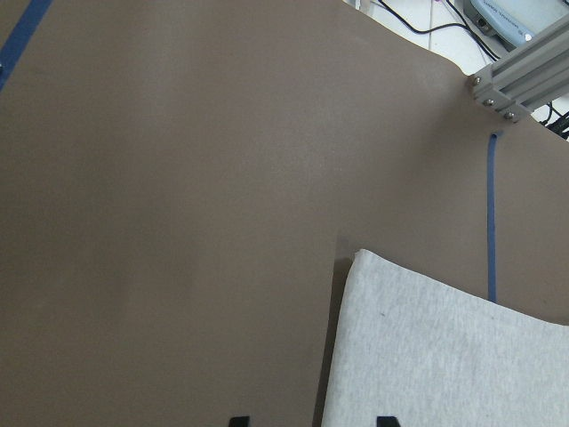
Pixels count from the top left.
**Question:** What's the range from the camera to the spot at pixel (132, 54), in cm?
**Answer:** About 27.4 centimetres.

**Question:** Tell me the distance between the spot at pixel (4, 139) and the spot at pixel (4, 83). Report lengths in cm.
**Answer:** Close to 3.5 centimetres.

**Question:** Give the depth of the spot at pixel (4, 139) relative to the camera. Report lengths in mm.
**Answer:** 226 millimetres from the camera.

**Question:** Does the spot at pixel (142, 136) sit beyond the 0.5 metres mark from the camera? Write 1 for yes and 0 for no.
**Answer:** 0

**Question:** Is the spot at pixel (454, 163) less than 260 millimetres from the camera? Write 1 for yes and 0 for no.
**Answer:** 0

